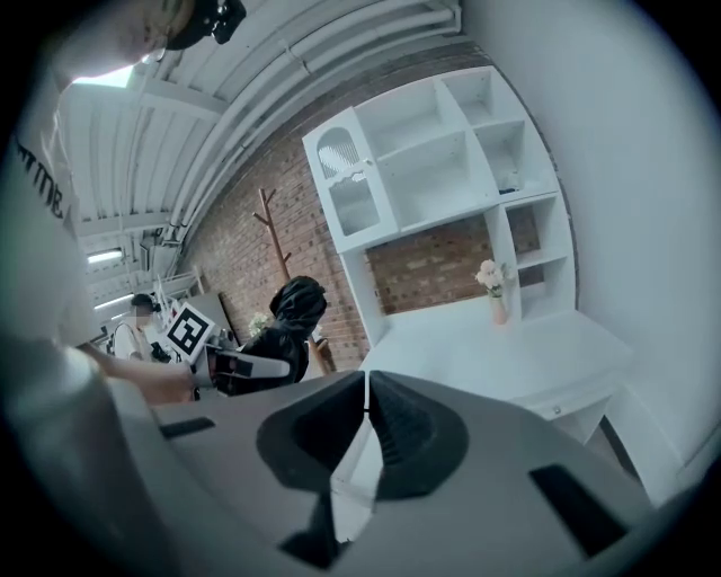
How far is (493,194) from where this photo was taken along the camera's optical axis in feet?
1.665

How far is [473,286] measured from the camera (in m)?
0.887

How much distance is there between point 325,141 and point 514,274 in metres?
1.008

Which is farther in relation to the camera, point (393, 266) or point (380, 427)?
point (393, 266)

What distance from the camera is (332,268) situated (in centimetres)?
117.3

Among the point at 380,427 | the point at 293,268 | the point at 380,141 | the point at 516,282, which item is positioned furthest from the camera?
the point at 293,268

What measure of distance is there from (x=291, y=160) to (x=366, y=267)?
1027mm

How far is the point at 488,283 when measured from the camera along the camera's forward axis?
0.577 m

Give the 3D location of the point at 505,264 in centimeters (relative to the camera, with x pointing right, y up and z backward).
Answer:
(53.5, 9.7, -55.8)

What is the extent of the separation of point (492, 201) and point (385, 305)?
2.680 ft

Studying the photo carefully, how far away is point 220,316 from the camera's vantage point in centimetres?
188.1

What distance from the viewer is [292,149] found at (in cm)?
103.5

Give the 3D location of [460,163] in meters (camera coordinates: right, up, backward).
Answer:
(0.451, 0.613, -0.666)

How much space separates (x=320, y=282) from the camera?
1.241 meters

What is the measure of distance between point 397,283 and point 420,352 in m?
0.468

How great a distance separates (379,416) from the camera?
0.090m

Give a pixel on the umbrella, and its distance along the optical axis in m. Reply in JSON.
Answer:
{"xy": [291, 314], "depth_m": 0.252}
